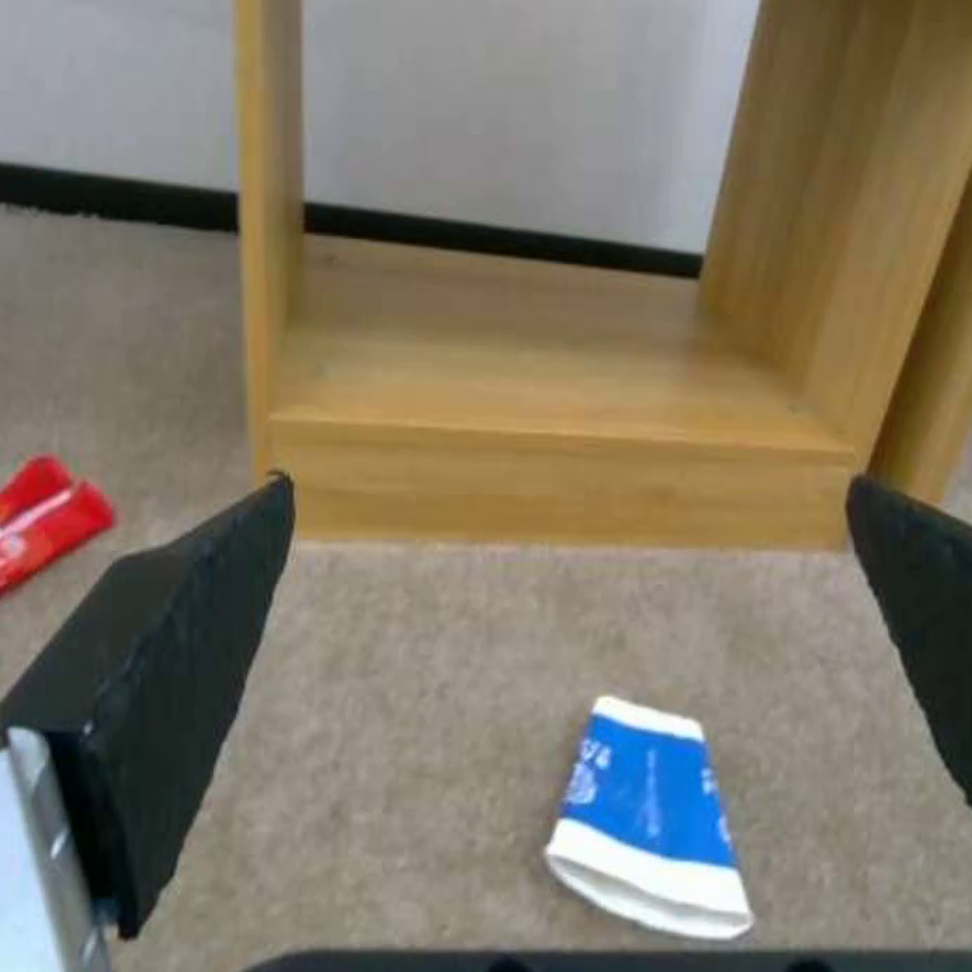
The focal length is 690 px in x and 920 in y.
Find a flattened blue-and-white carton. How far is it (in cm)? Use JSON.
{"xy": [651, 815], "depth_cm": 45.1}
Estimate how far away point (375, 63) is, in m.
1.073
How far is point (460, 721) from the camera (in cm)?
51.1
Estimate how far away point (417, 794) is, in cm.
46.6
